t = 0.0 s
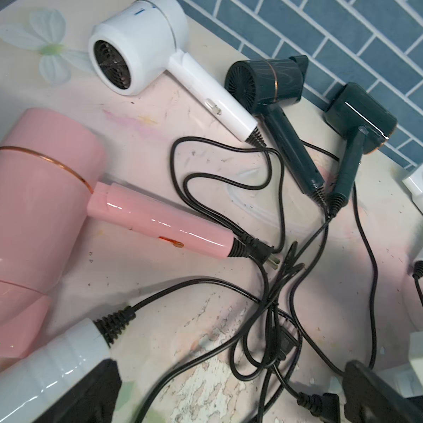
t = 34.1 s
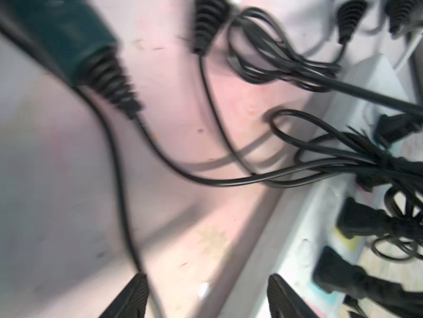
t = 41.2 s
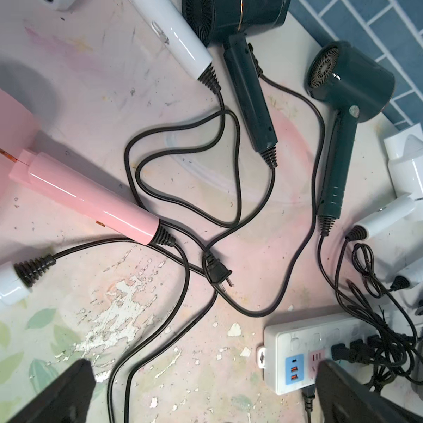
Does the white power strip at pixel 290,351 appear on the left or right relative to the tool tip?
Right.

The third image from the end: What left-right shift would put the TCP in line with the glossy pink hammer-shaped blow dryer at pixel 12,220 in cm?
13.9 centimeters to the left.

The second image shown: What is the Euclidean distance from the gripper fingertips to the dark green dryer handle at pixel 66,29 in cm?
Roughly 11.8 centimeters.

